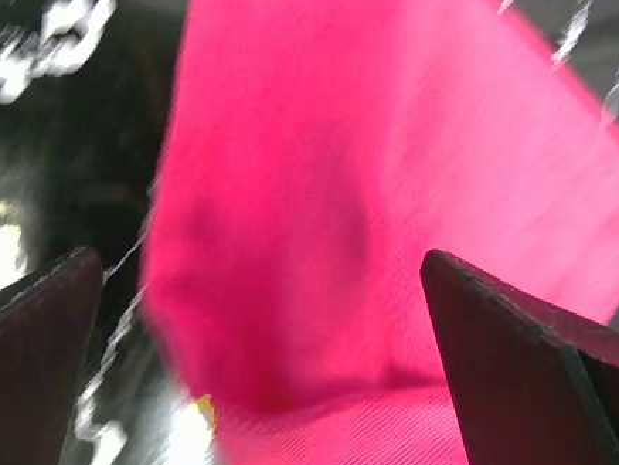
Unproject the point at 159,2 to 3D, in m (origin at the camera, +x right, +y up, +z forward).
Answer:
(-0.044, 0.068, 0.157)

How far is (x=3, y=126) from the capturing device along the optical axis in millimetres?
148

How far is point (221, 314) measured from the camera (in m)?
0.17

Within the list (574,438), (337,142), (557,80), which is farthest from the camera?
(557,80)

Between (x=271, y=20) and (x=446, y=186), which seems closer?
(x=271, y=20)

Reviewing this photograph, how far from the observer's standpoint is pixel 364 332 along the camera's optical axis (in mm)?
182

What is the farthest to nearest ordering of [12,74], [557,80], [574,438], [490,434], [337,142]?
[557,80] > [337,142] > [12,74] > [490,434] > [574,438]

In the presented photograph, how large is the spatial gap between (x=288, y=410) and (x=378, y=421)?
0.03 metres

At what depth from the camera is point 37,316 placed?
0.357 feet

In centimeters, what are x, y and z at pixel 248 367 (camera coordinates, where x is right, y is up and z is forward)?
(-1.9, -4.2, 17.4)

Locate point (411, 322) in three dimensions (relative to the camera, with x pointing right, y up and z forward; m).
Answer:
(0.033, -0.029, 0.186)

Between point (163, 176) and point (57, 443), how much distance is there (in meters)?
0.08

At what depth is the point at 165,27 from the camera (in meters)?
0.16

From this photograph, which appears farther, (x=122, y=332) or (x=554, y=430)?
(x=122, y=332)

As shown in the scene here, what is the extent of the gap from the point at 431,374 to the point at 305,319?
4.7cm

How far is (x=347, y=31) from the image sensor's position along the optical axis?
17.3 centimetres

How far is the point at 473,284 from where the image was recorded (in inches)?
4.88

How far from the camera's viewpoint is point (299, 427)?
0.18 m

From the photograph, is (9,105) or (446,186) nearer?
(9,105)

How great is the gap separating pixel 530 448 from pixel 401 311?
0.287ft

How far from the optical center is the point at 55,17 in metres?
0.15

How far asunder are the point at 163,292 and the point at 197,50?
74 millimetres

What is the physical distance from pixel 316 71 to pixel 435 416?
0.385ft
